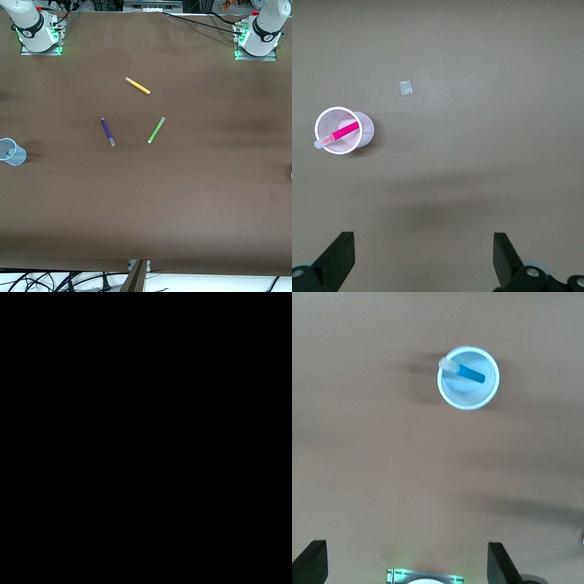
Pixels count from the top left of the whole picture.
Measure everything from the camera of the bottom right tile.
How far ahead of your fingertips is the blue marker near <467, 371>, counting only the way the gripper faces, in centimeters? Approximately 28 centimeters
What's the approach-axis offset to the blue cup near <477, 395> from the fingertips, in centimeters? Approximately 30 centimeters
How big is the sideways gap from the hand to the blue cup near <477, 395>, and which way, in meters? 0.09 meters to the right
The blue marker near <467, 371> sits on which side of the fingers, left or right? Right
